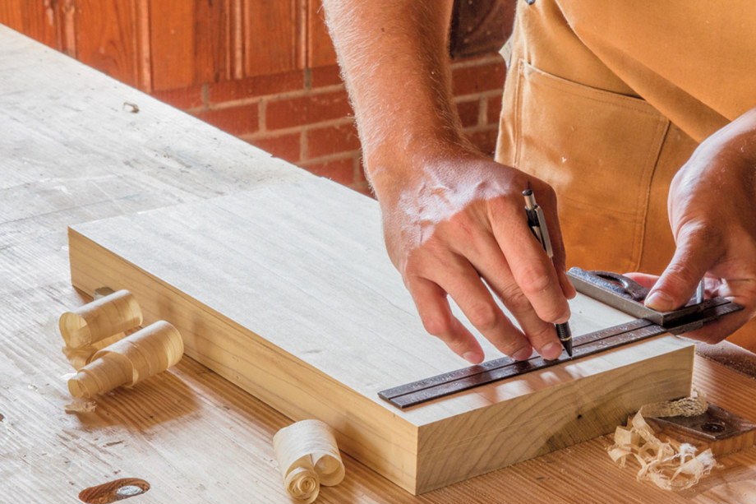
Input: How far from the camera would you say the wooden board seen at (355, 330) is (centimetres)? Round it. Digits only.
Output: 125
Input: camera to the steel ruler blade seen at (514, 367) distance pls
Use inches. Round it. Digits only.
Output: 48
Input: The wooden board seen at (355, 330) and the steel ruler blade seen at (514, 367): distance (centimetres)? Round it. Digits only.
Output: 13
